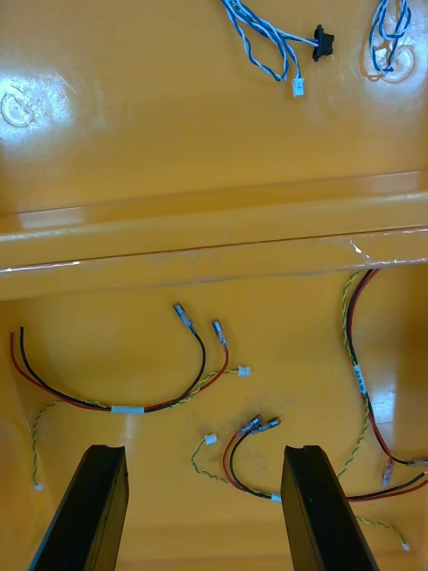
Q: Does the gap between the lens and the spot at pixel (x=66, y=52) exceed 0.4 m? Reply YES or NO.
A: NO
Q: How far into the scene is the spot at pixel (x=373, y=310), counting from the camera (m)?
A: Roughly 0.227 m.
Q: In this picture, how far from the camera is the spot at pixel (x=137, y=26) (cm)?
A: Looks like 18.1 cm.
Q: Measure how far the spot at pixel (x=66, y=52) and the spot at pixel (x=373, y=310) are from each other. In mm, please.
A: About 234 mm.
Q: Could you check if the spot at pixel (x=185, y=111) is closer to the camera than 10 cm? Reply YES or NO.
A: NO
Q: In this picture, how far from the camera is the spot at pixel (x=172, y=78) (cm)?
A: 18.8 cm or so.
